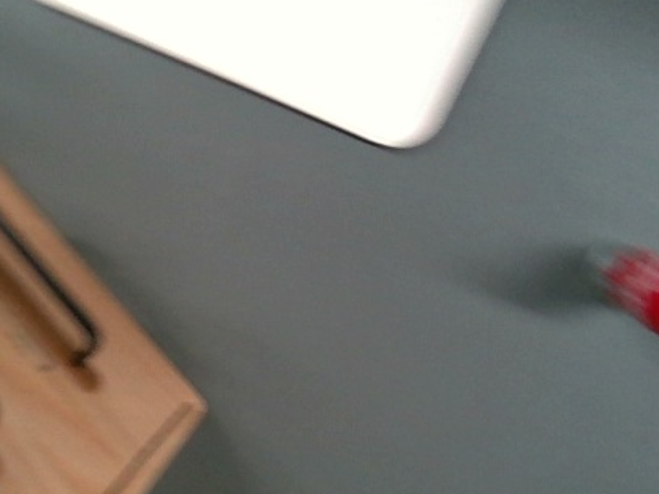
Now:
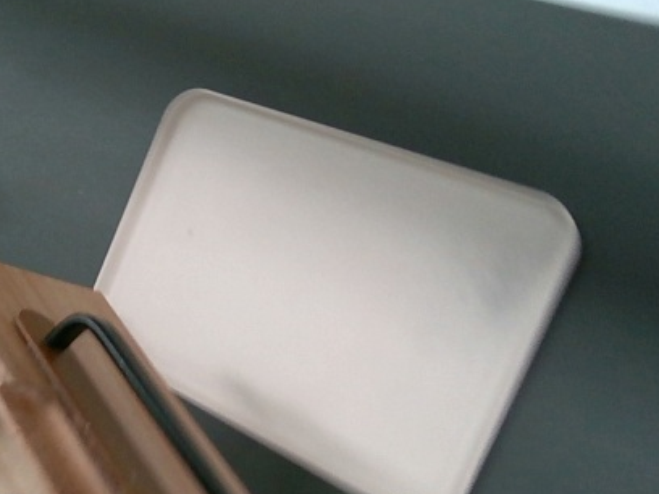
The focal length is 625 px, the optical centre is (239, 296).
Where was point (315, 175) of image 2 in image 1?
out of view
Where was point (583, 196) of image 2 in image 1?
out of view
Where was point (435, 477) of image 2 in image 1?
[424, 133]
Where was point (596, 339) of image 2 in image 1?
out of view
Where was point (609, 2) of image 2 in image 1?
out of view
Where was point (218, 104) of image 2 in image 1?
out of view
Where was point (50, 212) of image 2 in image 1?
out of view
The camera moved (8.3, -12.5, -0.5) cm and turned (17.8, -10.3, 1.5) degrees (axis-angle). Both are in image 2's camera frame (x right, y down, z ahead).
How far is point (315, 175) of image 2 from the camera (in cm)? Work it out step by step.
In image 1: out of view, so can't triangulate
Depth by eye ≈ 54.5 cm
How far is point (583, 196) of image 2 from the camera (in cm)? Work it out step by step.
In image 1: out of view, so can't triangulate
Depth by eye ≈ 46.5 cm
